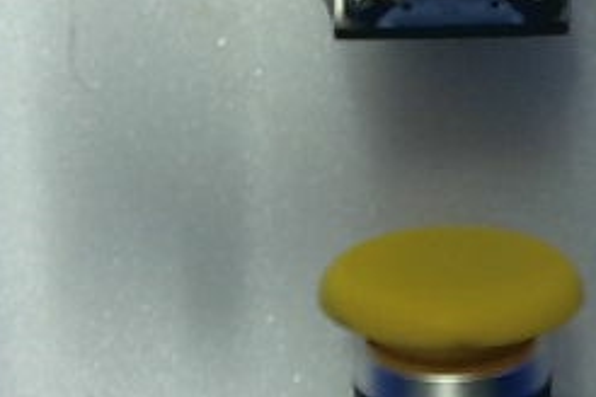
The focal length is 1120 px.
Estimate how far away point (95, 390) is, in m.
0.186
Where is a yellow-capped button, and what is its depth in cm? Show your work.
Pixel: (434, 294)
Edge pixels: (321, 292), (582, 292)
Apparent span = 582 - 321 = 261 px
True span ≈ 3.9 cm
Distance = focal length * true span / apparent span = 1120 * 3.9 / 261 = 16.7 cm
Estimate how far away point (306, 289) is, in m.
0.186
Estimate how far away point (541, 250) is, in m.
0.180
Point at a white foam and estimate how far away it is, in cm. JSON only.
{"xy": [165, 148], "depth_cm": 18.3}
